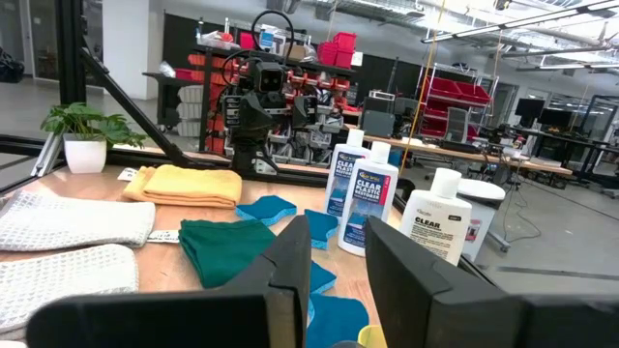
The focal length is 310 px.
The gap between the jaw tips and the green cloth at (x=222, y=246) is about 34.0cm.
